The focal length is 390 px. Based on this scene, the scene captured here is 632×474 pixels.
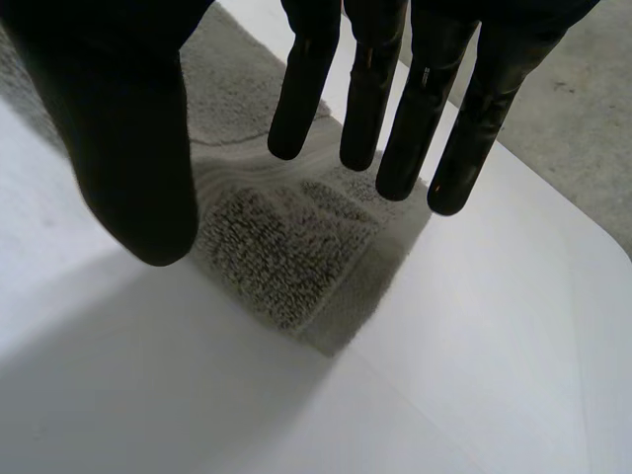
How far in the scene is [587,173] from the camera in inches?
22.20

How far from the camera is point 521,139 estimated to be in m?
0.586

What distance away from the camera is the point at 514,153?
59.8 centimetres

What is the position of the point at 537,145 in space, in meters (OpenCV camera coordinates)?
(0.338, -0.132, 0.579)

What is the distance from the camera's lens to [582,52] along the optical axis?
512mm

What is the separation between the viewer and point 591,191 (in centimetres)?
57.1

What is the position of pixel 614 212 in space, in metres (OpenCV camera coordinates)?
(0.445, -0.031, 0.567)

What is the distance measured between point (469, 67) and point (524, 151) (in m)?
0.153

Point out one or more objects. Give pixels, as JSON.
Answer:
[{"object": "towel", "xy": [287, 238]}]

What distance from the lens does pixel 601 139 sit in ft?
1.768

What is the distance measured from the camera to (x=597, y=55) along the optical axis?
0.505m

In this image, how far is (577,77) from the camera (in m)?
0.524
